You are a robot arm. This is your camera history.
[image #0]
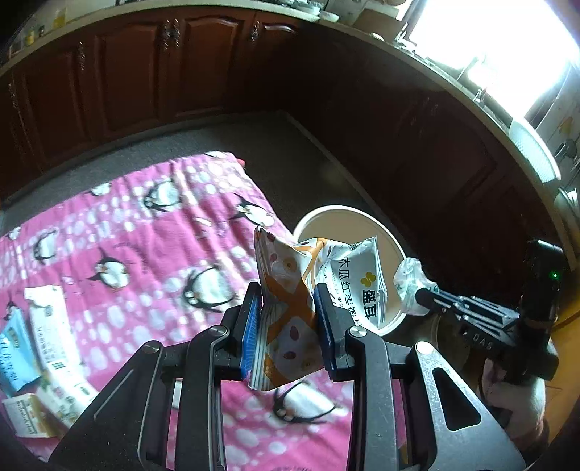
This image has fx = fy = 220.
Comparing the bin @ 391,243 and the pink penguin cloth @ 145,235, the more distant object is the bin.
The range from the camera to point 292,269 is 10 cm.
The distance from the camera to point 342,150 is 118 cm.
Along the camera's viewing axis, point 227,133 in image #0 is 118 cm out.
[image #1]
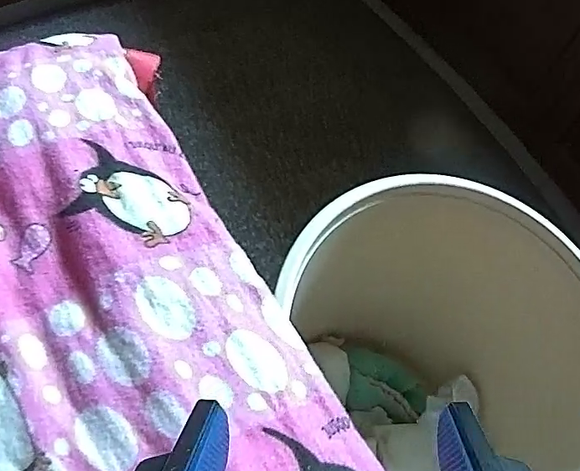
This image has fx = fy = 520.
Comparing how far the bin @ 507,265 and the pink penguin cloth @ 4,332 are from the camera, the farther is the bin.
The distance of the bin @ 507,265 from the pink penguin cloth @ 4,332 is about 37 cm.
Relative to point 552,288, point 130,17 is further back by 74 cm.
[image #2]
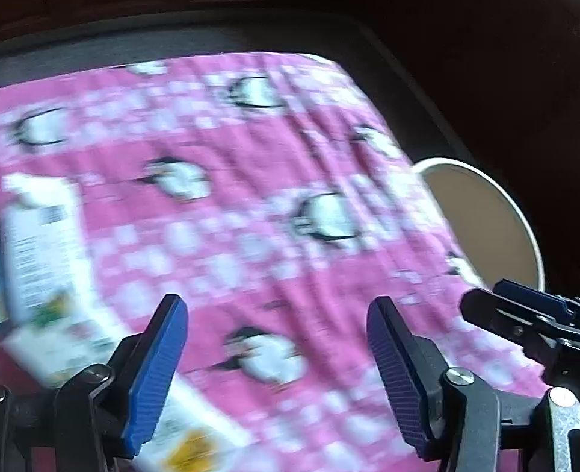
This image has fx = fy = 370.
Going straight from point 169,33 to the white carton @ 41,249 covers 120 cm.
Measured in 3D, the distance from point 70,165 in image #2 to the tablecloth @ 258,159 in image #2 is 15 cm.
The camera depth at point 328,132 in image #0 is 120 cm.
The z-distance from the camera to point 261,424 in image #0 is 15 cm.
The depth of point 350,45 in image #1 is 120 cm.
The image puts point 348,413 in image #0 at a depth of 15 cm.
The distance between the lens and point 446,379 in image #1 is 51 cm.
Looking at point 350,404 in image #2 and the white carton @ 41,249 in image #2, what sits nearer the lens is the white carton @ 41,249 in image #2.
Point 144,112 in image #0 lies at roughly 83 cm from the camera.
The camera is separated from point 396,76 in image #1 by 116 cm.
